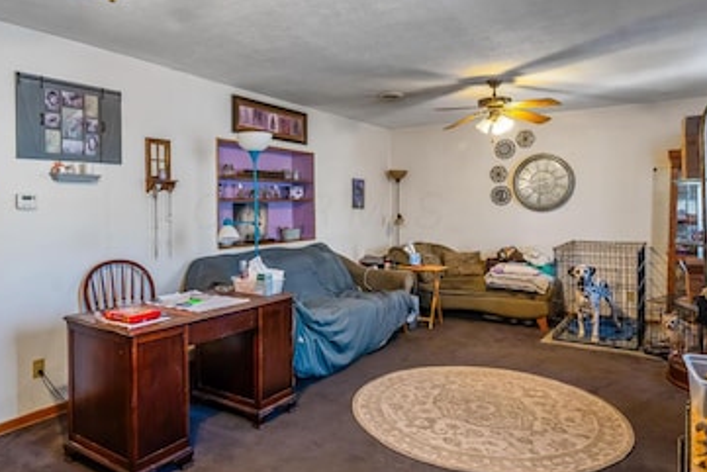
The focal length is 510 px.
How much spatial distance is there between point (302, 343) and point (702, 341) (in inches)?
111

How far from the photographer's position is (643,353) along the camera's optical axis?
4698 millimetres

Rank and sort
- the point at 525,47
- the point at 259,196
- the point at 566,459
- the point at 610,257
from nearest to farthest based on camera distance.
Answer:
the point at 566,459, the point at 525,47, the point at 259,196, the point at 610,257

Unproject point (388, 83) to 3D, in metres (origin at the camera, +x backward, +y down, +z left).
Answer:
(-4.47, -1.36, -0.29)

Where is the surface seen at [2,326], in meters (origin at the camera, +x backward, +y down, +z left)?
(-2.90, 0.53, 2.08)

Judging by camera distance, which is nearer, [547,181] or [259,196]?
[259,196]

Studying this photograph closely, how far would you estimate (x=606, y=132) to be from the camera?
5945mm

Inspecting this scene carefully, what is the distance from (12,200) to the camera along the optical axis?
9.53 feet

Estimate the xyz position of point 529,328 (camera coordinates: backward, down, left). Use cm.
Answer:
(-564, 96, -184)

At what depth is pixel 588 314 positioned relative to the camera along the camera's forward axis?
5568 mm

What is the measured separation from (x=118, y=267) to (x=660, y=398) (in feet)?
12.6

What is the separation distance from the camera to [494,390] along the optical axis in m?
3.75

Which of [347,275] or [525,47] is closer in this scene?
[525,47]

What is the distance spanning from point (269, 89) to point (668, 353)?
4.14 m

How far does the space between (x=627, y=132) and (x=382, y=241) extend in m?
3.17

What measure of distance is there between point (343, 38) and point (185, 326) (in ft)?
6.70

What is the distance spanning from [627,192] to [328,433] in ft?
15.1

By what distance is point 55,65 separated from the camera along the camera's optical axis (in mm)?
3087

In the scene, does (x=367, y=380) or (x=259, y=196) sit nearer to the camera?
(x=367, y=380)

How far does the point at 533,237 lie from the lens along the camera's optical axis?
6.39m

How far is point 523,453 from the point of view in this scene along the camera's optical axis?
9.38 feet

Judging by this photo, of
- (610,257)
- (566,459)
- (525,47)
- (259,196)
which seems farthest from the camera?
(610,257)

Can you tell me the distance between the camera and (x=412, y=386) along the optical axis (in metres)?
3.81
